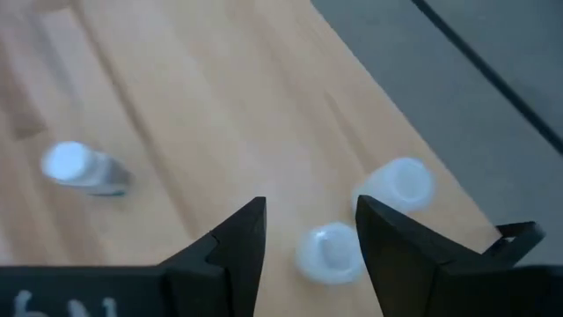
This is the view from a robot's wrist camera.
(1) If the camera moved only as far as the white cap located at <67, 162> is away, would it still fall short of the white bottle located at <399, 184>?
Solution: No
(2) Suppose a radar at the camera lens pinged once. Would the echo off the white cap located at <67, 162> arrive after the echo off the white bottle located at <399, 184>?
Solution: Yes
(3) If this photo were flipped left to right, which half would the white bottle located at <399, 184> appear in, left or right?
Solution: Left
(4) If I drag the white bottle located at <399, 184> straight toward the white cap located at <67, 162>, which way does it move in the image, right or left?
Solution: Left
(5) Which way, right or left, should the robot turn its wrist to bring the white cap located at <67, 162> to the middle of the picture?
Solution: Left
